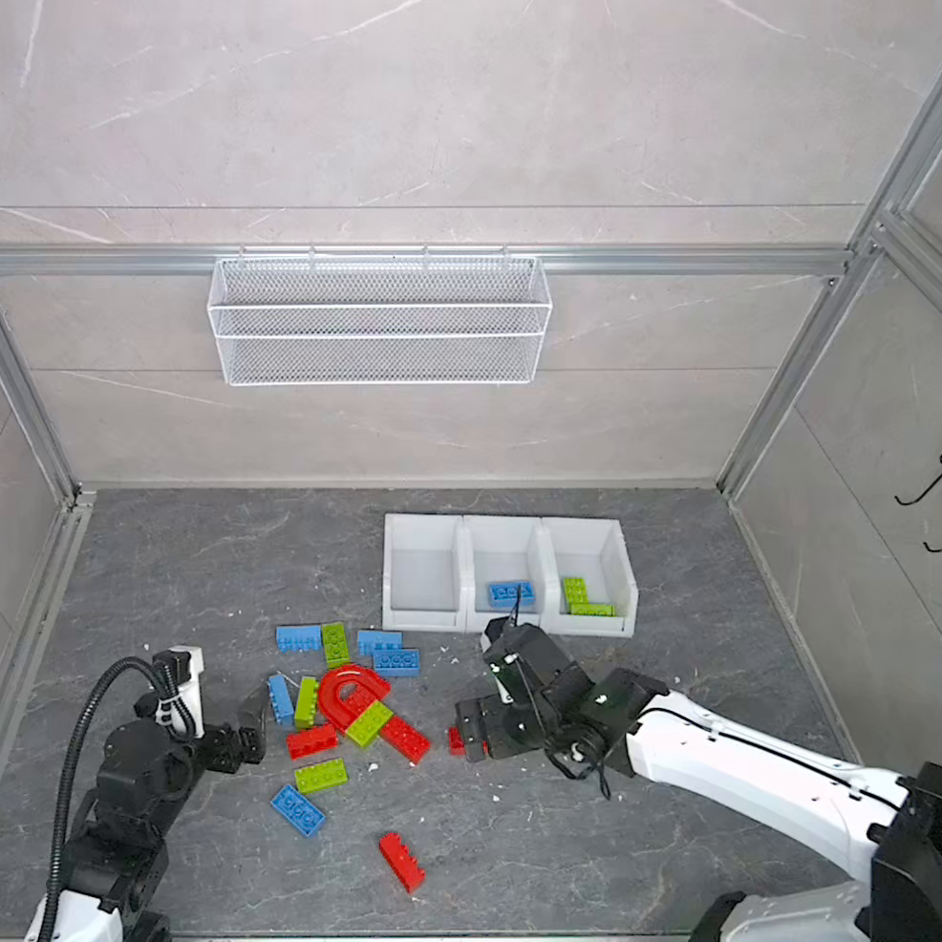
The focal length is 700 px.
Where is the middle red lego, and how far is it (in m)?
(412, 743), 0.915 m
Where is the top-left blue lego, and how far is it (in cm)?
(292, 637), 100.6 cm
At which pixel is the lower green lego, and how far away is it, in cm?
(336, 769), 89.9 cm
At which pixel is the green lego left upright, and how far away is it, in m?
(307, 705), 0.938 m
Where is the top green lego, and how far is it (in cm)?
(334, 635), 101.7 cm
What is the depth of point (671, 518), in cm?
119.4
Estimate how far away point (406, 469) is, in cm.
124.5
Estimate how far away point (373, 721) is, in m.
0.932
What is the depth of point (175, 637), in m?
1.040
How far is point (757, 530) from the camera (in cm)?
122.9
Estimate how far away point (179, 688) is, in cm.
68.9
